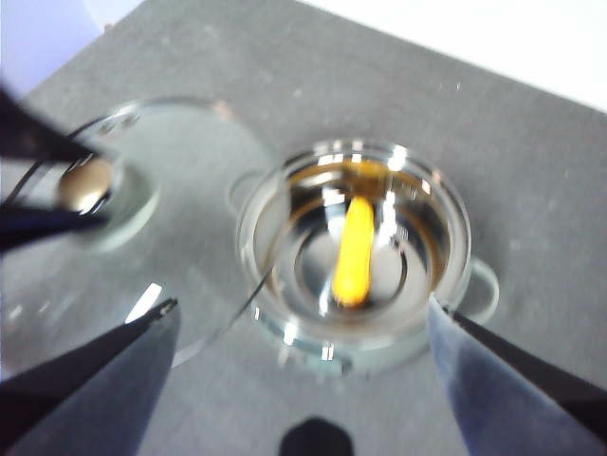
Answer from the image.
- end effector to the corn at pixel x=353, y=252 axial: 31 centimetres.
- the corn at pixel x=353, y=252 horizontal side vs hand: Right.
